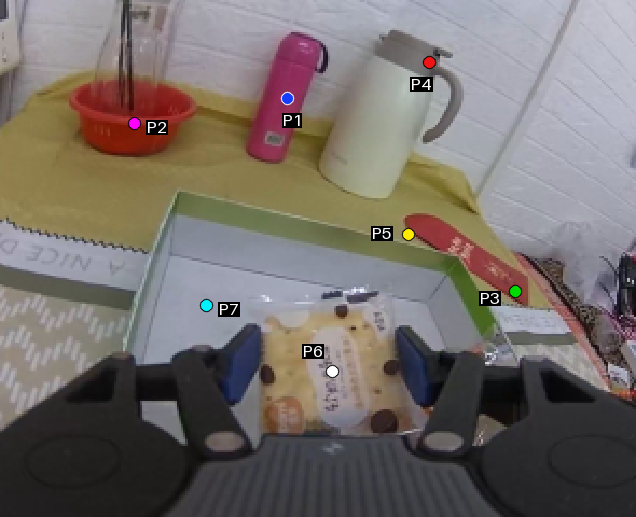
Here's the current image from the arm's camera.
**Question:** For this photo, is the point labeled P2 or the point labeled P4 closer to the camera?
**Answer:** point labeled P2

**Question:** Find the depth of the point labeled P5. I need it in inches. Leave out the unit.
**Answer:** 21.0

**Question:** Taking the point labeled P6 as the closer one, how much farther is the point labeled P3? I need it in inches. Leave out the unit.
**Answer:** 14.2

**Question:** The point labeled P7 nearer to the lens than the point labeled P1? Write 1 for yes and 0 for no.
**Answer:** 1

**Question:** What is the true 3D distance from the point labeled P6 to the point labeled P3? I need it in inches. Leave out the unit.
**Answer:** 18.2

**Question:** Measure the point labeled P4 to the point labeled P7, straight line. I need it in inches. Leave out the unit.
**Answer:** 17.4

